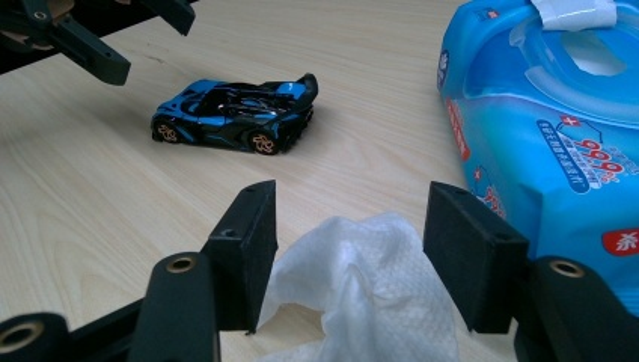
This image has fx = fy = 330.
### What distance separates the blue wipes pack at x=556, y=113 from the white wipe at x=362, y=294? Use metres. A rough figure will do.
They're about 0.11m apart.

### Between the surface at x=531, y=302 and the blue wipes pack at x=556, y=113, which is further from where the shot was taken?
The blue wipes pack at x=556, y=113.

### Please tell me the depth of the white wipe at x=362, y=294 as seen from the camera. Use metres. A rough figure will do.
Somewhere near 0.14m.

### Depth estimate for the surface at x=599, y=171, please. Use metres. A rough figure will do.
Approximately 0.12m.

### I'd like to know how much farther the surface at x=113, y=201 is than the surface at x=555, y=86 from where the camera is. Use metres. A rough figure will do.
It's 0.08m farther away.

### Calculate the distance from the surface at x=232, y=53 to the surface at x=538, y=101. Use metres. A rough figure will do.
Somewhere around 0.35m.

